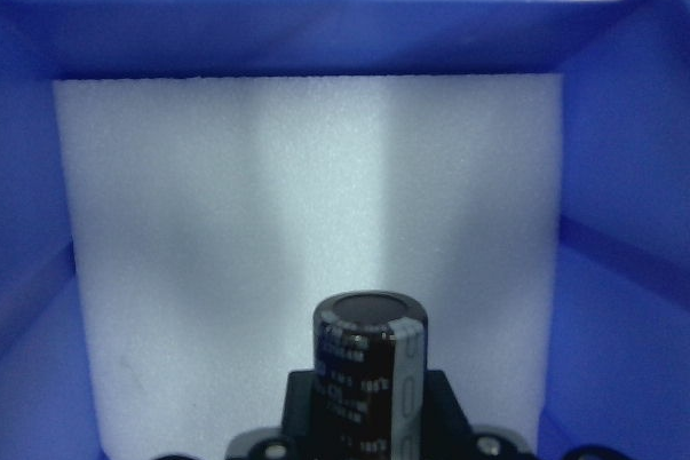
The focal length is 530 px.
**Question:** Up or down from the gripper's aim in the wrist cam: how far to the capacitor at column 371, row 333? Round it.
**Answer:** Up: 0.03 metres

